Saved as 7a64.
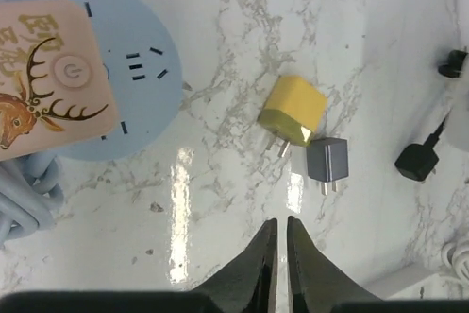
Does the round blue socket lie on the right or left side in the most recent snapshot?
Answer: Left.
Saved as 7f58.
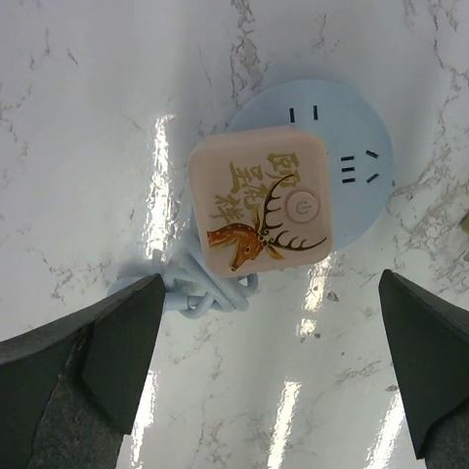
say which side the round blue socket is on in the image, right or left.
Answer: Right.
